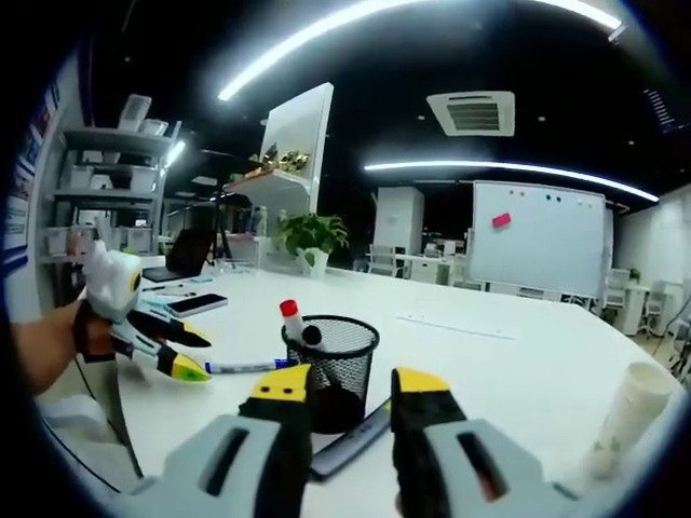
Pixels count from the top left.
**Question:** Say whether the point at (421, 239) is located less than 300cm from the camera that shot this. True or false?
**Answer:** False

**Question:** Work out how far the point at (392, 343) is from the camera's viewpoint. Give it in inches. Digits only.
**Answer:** 15.6

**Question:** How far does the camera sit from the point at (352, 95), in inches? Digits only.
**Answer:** 89.8

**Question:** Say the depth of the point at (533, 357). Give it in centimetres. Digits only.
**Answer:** 29.8

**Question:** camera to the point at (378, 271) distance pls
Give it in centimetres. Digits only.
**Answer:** 369.9

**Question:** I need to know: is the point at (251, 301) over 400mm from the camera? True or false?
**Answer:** True

